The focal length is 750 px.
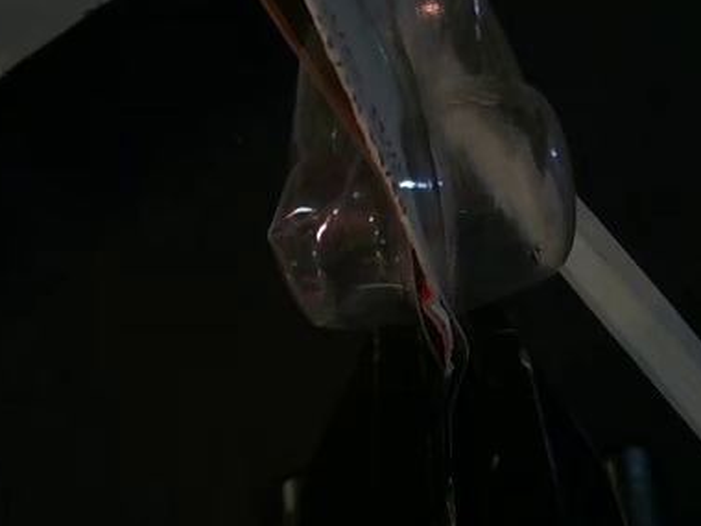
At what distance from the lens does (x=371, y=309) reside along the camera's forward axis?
0.101 m

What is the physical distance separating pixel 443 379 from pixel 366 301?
0.023 meters

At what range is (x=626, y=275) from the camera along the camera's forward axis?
70.0cm

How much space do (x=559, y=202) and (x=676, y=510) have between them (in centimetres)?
66.8

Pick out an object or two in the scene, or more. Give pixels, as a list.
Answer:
- clear bag (403, 148)

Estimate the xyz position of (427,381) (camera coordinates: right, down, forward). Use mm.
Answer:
(8, 13, 81)

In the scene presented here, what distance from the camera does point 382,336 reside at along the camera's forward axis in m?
0.088

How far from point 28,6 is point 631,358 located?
2.097ft

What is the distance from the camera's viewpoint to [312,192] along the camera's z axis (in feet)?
0.348

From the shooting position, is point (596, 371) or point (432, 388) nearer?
point (432, 388)

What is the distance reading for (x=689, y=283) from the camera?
0.709m

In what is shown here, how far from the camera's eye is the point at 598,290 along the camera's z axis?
0.693m

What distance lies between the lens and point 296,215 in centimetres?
10.5

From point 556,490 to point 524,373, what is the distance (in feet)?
0.047

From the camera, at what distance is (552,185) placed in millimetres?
103

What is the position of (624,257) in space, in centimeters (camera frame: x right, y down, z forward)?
(26.0, -0.6, 70.3)
